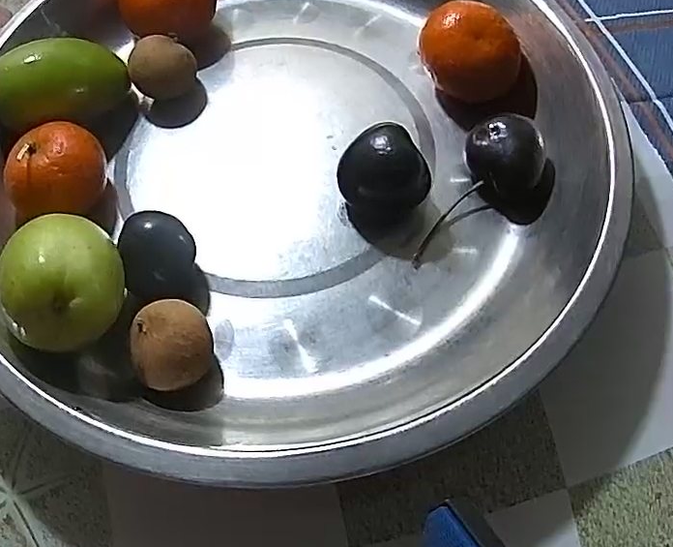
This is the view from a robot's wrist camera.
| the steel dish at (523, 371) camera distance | 141mm |
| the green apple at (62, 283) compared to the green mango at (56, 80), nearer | The green apple |
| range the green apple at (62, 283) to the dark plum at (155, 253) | 36mm |
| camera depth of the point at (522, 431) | 168mm |
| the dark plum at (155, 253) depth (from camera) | 172mm |
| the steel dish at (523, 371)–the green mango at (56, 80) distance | 178mm |
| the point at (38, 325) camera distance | 141mm |
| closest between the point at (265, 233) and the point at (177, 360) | The point at (177, 360) |
